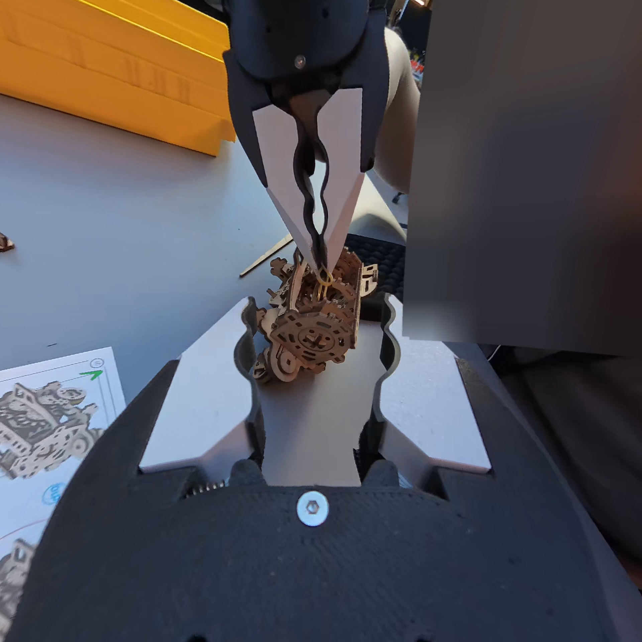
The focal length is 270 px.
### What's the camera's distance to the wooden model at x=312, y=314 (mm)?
157 mm

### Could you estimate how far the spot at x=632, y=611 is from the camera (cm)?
19.5 cm

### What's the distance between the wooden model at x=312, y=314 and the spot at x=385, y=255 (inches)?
8.6 in

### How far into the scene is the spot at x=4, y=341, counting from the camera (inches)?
6.0 in

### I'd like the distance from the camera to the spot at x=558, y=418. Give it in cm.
25.5 cm

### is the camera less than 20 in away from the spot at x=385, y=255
Yes

